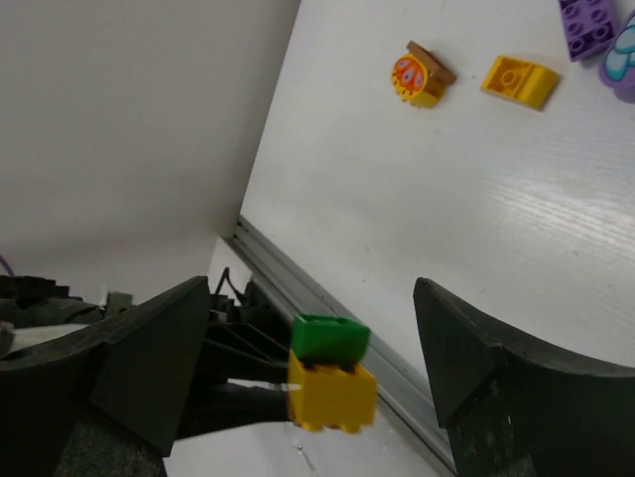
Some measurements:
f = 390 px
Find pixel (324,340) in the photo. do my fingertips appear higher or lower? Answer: Higher
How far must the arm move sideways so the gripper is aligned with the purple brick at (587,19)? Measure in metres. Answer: Right by 0.20 m
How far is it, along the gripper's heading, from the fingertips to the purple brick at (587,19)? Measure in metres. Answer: 0.24 m
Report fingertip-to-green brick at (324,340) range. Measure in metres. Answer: 0.04 m
